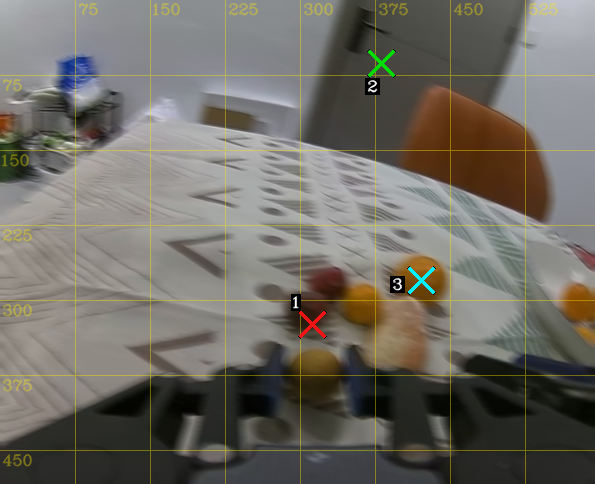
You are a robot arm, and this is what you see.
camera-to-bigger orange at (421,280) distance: 22 cm
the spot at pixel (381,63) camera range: 143 cm
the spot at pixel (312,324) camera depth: 19 cm
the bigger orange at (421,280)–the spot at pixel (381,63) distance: 152 cm
